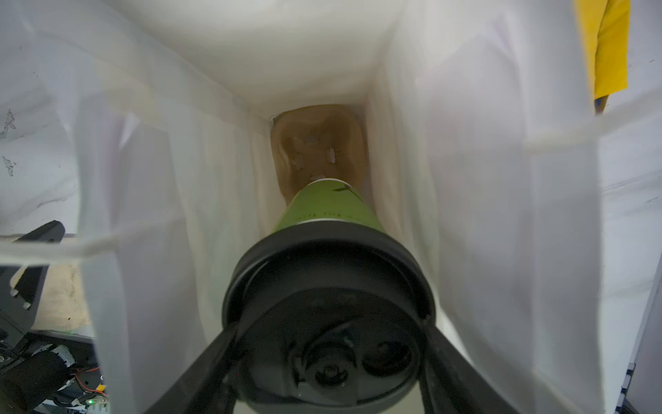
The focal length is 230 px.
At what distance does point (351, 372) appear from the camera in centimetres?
7.1

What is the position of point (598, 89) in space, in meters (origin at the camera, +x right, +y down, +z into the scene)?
(0.286, -0.108, 0.244)

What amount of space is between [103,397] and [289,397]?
514 mm

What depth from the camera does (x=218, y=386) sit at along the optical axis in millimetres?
66

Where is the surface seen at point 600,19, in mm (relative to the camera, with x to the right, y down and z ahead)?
(287, -177, 242)

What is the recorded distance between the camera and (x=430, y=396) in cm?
7.4

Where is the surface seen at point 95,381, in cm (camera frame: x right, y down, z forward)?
(-37.2, 27.3, 37.1)

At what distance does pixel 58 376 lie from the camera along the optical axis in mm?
344

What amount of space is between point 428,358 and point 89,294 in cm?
10.6

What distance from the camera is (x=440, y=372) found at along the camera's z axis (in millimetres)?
69

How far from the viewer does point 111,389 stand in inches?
2.91

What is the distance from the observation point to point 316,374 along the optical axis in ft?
0.221

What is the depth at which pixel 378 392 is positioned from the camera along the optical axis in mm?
79

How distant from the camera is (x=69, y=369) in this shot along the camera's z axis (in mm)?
357
